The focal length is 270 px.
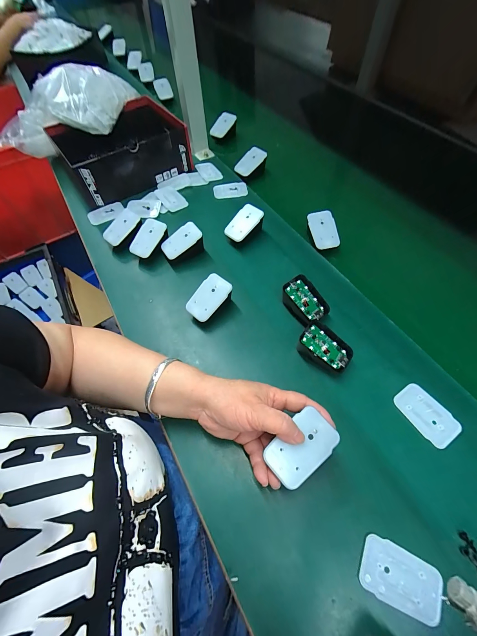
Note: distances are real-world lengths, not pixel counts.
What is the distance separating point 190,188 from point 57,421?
0.51 metres

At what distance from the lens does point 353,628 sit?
0.24 m

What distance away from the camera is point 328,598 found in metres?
0.25

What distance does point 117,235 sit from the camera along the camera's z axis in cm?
46.6

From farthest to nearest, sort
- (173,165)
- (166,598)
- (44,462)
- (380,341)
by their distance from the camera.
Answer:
1. (173,165)
2. (380,341)
3. (166,598)
4. (44,462)

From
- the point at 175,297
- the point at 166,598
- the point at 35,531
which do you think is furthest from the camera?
the point at 175,297

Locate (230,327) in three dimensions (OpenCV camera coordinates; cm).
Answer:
(-1.3, 1.4, 41.4)

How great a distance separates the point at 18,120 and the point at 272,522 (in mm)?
845

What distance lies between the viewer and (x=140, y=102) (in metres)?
0.59

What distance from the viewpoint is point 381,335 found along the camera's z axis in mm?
386

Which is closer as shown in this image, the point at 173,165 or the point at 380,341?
the point at 380,341

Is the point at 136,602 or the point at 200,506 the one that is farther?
the point at 200,506

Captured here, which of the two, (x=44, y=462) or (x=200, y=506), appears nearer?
(x=44, y=462)

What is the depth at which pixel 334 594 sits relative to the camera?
25.5cm

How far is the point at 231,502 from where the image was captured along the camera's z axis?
297mm

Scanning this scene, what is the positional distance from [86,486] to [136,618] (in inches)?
3.61

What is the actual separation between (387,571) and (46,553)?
0.29 m

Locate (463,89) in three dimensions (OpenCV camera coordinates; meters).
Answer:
(0.491, -0.497, 0.592)

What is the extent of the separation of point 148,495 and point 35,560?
3.34 inches

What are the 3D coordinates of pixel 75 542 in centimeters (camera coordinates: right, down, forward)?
(-10.5, 14.6, 17.6)

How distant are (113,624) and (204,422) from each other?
0.472 feet

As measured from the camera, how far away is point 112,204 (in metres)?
0.55

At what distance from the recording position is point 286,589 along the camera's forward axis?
25.9cm
